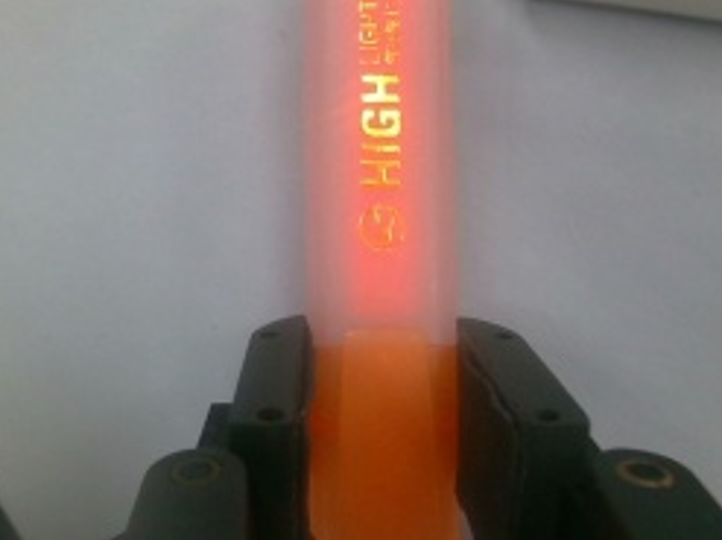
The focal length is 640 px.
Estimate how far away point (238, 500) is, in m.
0.063
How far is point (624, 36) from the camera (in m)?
0.125
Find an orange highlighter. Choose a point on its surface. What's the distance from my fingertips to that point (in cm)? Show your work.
Where the fingertips would meet: at (373, 366), depth ~ 11.2 cm
Orange highlighter: at (381, 313), depth ~ 8.0 cm
Ahead = object depth - fingertip depth = 8.0 - 11.2 = -3.2 cm
Right of the fingertips ~ -0.2 cm
Down from the fingertips ~ -0.8 cm
Straight-line distance = sqrt(ahead**2 + right**2 + down**2) = sqrt((-3.2)**2 + (-0.2)**2 + (-0.8)**2) = 3.3 cm
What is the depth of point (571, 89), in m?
0.125
